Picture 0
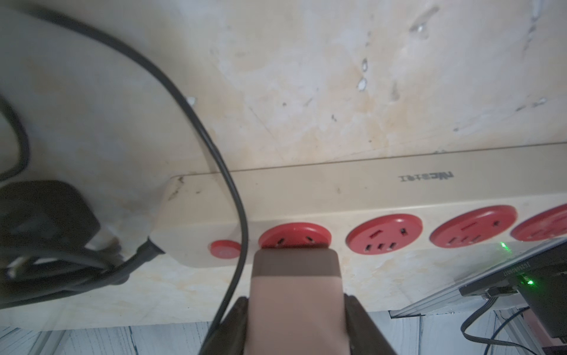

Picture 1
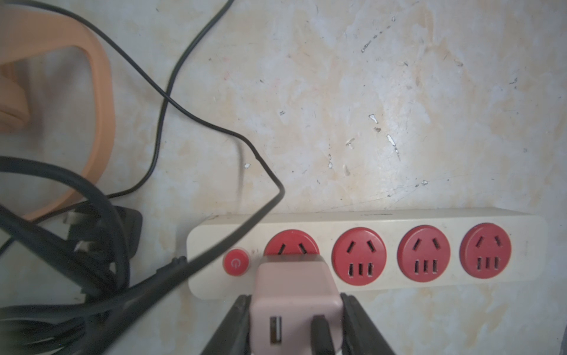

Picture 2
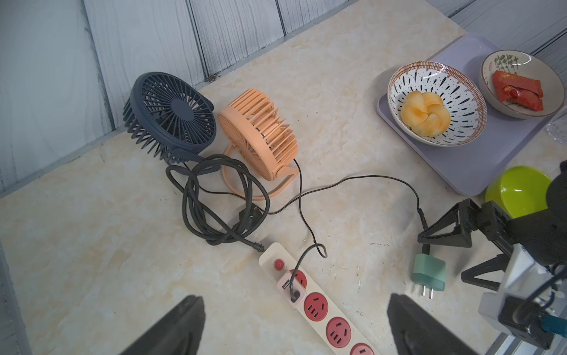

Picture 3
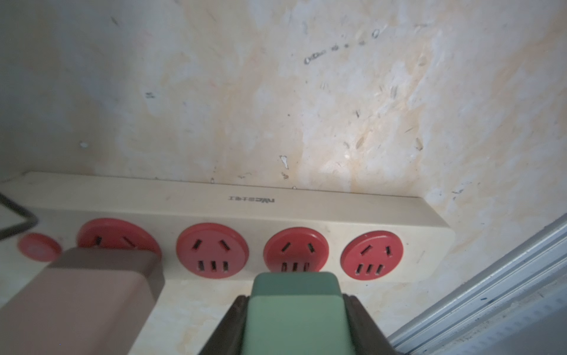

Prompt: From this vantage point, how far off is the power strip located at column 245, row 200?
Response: roughly 0.108m

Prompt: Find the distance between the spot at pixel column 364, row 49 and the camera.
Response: roughly 0.091m

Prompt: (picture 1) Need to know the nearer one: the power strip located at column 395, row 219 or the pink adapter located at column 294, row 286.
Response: the pink adapter

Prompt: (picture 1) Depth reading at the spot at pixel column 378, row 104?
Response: roughly 0.154m

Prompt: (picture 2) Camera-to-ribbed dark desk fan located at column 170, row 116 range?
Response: roughly 0.302m

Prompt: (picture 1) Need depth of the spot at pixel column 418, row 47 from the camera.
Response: roughly 0.153m

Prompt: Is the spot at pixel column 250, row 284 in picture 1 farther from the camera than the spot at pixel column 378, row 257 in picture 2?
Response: no

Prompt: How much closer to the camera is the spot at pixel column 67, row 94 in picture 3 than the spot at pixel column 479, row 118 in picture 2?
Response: 0.315m

